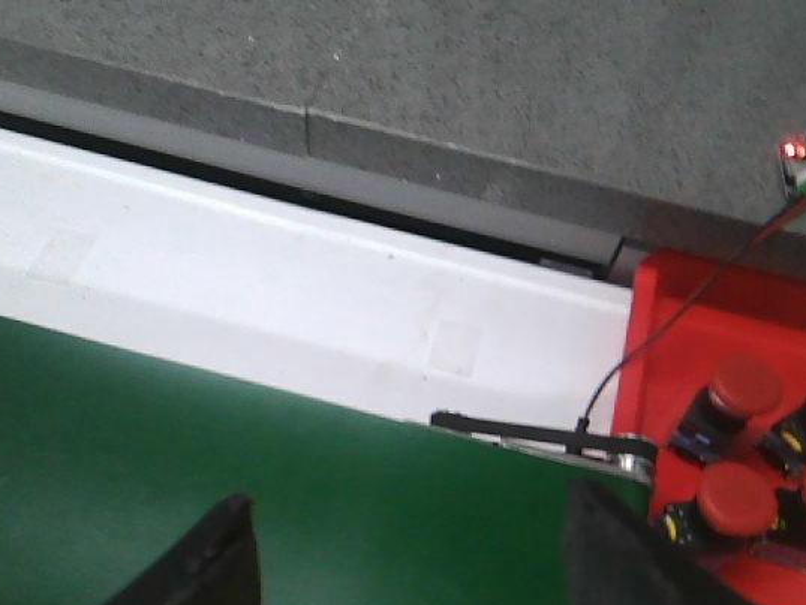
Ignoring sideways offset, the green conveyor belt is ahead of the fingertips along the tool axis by 8 inches.
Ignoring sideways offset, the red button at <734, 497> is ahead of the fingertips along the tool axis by 8 inches.
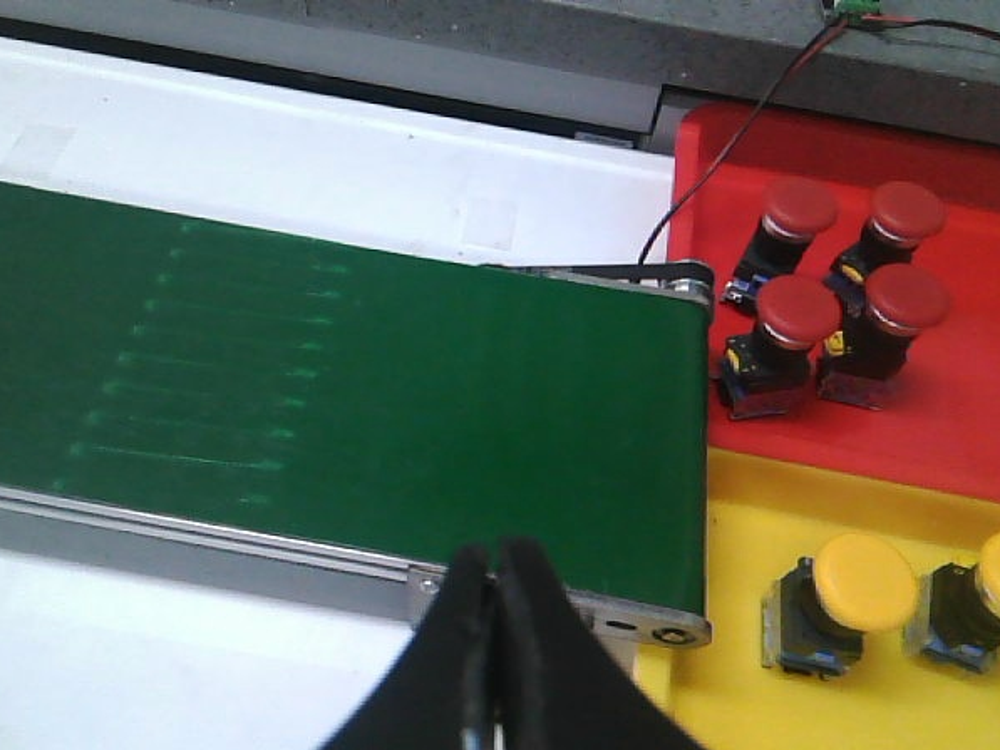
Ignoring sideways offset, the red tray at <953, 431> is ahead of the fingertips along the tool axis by 12 inches.
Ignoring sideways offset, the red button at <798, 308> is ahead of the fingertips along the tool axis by 10 inches.
